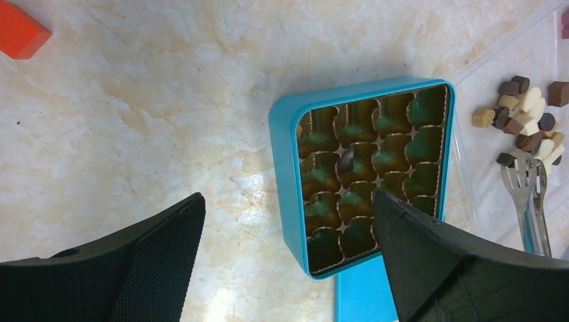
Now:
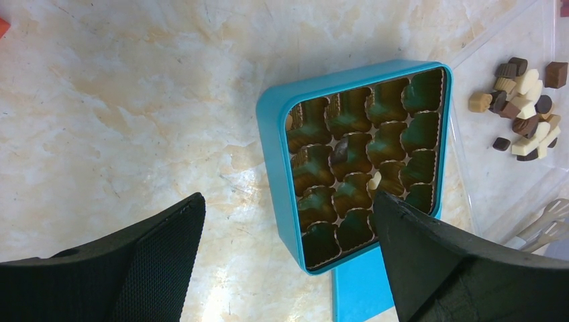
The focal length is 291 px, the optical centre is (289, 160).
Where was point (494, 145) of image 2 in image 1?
[497, 160]
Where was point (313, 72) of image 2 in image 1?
[322, 84]
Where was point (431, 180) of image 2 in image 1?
[433, 193]
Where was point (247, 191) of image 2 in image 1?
[255, 195]
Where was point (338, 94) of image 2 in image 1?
[347, 105]
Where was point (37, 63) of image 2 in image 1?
[72, 68]
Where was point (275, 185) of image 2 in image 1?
[283, 190]
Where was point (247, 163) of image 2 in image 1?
[257, 167]
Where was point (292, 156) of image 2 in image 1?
[301, 161]
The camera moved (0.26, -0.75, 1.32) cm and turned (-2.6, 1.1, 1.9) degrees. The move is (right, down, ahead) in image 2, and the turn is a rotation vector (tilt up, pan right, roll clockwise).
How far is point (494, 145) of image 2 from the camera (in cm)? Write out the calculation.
Match in image 1: (497, 160)
Lens distortion: small
Corrected for the turn = (497, 160) rotated by (2.6, -1.1, -1.9) degrees = (489, 140)
Parallax in x = 489 - 494 = -5 px, too small to triangulate
Estimated depth ≈ 43.8 cm
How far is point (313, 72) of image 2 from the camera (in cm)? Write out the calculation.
Match in image 1: (322, 84)
Lens distortion: small
Corrected for the turn = (322, 84) rotated by (2.6, -1.1, -1.9) degrees = (314, 69)
Parallax in y = 69 - 72 = -3 px, too small to triangulate
Estimated depth ≈ 27.9 cm
